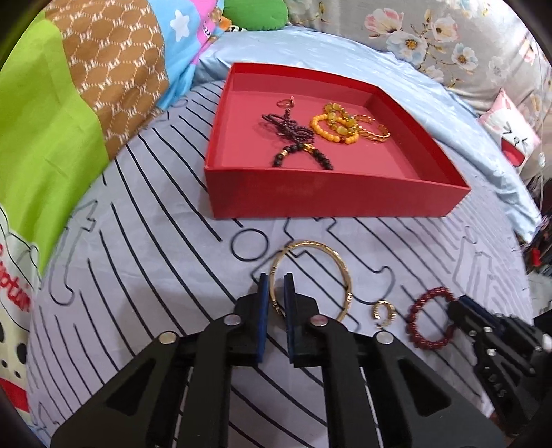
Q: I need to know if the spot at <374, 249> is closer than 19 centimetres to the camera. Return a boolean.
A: True
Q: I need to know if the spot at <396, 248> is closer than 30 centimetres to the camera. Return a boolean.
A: True
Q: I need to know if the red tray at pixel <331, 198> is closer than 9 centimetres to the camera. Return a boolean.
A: False
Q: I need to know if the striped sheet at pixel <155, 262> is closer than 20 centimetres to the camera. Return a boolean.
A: True
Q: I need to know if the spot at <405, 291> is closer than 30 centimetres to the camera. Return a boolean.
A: True
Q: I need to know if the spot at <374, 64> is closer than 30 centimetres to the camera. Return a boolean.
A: False
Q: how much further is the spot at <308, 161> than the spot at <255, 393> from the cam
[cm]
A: 10.4 centimetres more distance.
